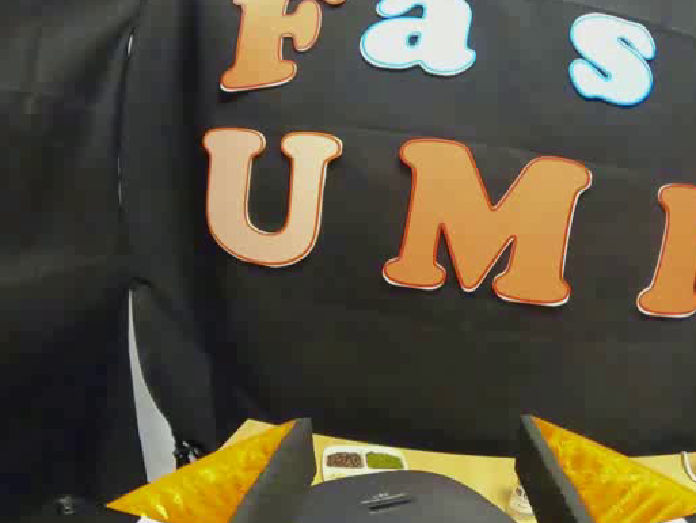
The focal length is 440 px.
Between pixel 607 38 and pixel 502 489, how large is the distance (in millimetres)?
1037

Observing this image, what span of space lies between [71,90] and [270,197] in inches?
21.54

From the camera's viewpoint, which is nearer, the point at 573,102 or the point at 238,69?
the point at 573,102

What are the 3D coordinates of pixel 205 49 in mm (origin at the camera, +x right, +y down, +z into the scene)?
(-348, -545, 859)

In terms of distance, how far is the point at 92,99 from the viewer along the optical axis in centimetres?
81.3

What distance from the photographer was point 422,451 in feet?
2.67

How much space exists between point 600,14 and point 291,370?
3.581 ft

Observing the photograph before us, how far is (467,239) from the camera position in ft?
2.47

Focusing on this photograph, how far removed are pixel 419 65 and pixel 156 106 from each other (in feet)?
2.03

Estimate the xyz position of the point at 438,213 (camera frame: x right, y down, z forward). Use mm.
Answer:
(162, -97, 759)

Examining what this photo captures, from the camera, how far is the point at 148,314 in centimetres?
98.7

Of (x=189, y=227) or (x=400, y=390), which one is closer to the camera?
(x=400, y=390)

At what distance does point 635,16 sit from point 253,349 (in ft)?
3.89

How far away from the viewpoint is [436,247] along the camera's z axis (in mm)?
769

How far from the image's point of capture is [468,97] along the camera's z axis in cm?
74.0

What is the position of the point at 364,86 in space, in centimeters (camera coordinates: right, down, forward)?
(2.3, -38.4, 77.8)

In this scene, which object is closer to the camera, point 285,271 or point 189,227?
point 285,271

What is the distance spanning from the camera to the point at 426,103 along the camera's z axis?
0.76 metres

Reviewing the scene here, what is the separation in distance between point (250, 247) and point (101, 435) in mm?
657

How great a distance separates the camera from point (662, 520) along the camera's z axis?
61 millimetres

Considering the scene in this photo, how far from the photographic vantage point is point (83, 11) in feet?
2.31
